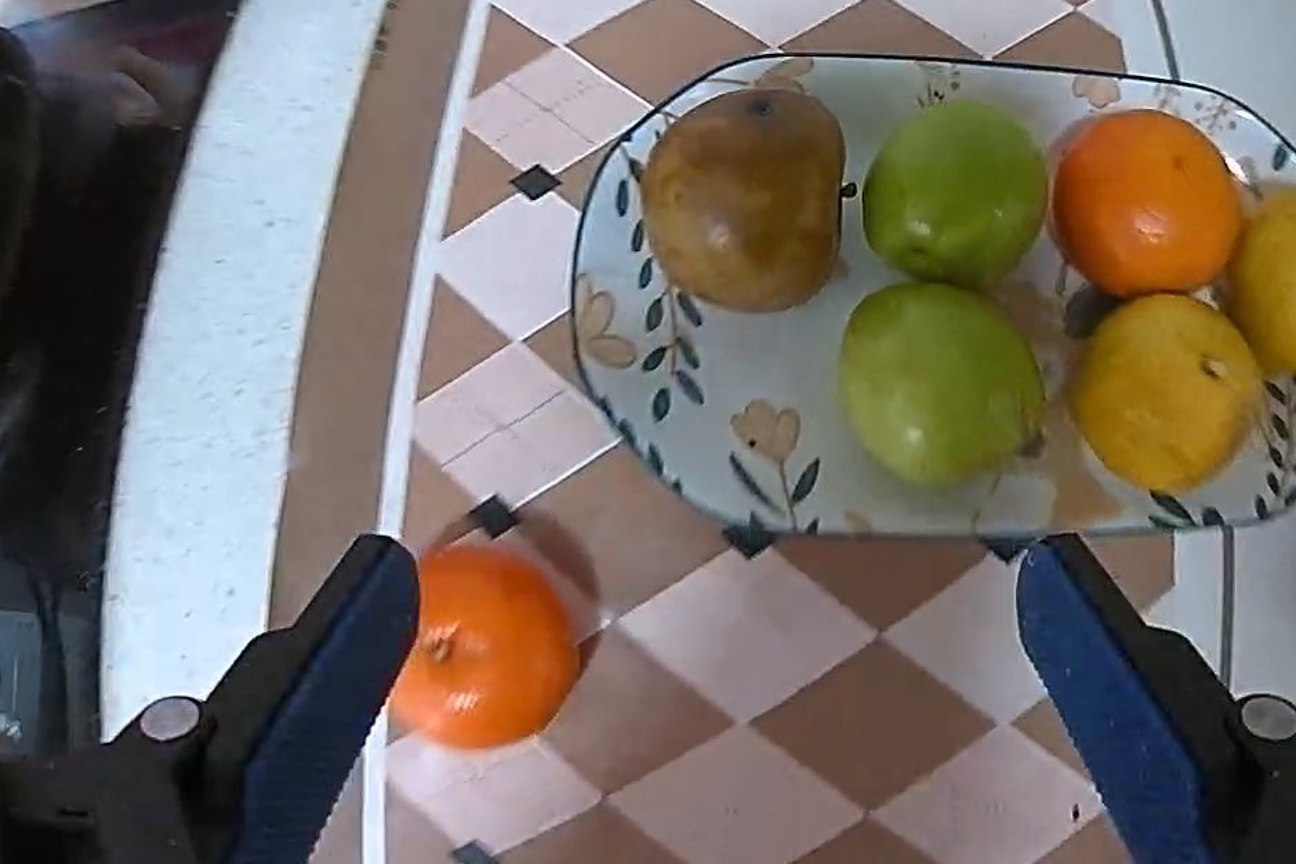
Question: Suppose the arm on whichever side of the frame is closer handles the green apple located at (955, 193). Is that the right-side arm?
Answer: Yes

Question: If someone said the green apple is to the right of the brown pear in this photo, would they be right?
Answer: Yes

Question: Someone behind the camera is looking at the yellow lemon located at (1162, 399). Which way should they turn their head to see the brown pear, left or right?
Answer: Left

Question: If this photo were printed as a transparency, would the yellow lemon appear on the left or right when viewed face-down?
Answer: Left

